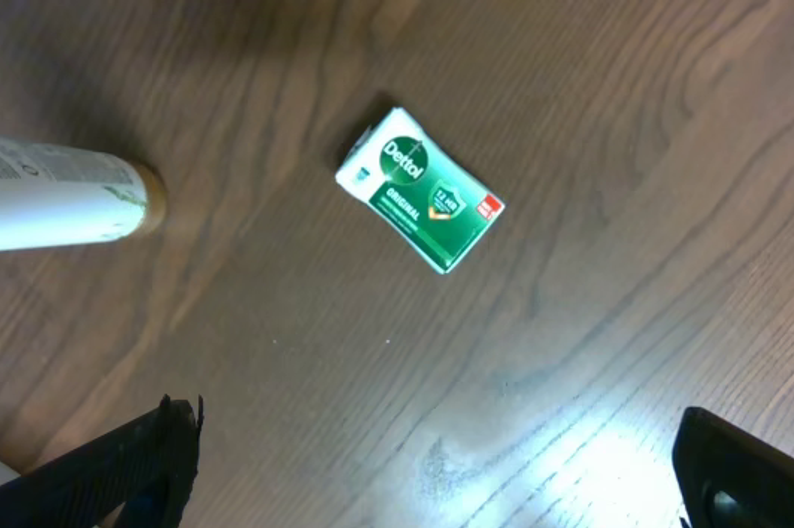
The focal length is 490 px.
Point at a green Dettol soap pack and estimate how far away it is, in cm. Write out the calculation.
Position in the image: (400, 173)
Edge pixels: (361, 137), (476, 239)
Size in the image = sqrt((476 - 361)**2 + (239 - 137)**2) = 154 px
Real size ~ 8.8 cm
Distance = focal length * real size / size in the image = 490 * 8.8 / 154 = 28.0 cm
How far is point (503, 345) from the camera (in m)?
0.32
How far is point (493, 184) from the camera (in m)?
0.31
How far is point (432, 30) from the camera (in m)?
0.30
